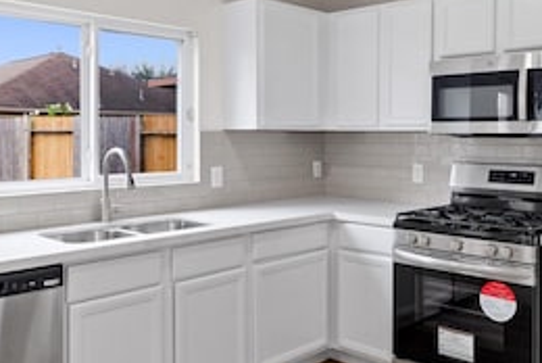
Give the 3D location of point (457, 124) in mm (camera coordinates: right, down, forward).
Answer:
(1048, -322, 3364)

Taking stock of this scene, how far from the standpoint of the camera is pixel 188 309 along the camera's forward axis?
3.07 metres

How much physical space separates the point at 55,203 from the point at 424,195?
2.20 m

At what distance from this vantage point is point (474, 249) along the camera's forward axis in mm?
2930

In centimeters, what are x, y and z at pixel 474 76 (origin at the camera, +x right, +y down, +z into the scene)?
(112, -58, 327)

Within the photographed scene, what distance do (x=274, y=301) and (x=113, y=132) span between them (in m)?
1.29

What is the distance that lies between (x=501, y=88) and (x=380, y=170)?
1.29 m

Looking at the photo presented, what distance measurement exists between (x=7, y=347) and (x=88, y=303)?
326 millimetres

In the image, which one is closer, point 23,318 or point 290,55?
point 23,318

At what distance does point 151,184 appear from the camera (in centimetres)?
370

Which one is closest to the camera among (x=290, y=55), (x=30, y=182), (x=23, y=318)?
(x=23, y=318)

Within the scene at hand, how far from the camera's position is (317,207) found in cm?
393

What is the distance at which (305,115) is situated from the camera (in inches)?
160

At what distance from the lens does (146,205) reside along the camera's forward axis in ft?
11.9

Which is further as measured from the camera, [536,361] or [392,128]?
[392,128]

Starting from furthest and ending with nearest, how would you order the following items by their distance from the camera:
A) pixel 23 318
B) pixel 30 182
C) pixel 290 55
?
pixel 290 55 → pixel 30 182 → pixel 23 318

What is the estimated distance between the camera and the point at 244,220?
340 centimetres

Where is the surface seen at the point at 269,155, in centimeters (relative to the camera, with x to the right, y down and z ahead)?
(1, -19, 432)

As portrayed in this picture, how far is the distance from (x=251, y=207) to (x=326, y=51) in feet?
3.79

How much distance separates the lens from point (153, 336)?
2940 millimetres

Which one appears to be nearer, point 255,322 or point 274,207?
point 255,322

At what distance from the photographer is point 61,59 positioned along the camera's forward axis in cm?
338

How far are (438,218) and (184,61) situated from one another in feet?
5.97
